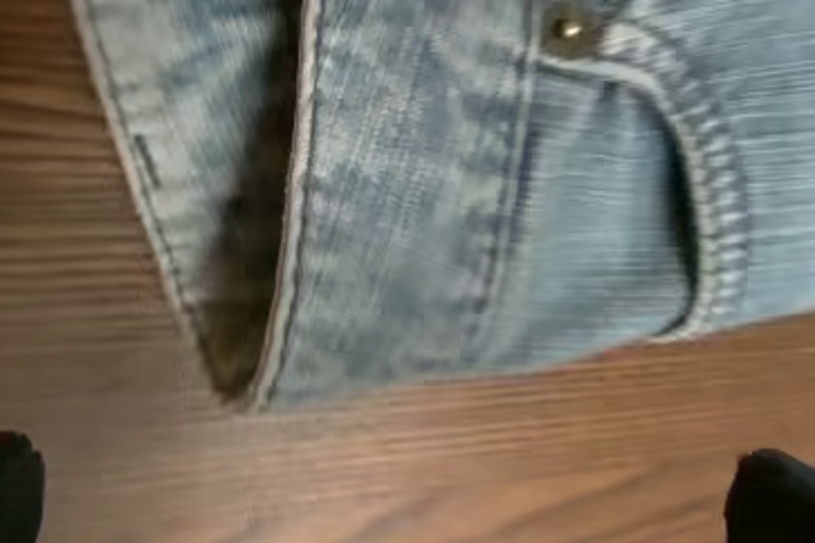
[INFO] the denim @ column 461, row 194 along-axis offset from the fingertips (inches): 2.7
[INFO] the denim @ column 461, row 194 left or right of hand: right
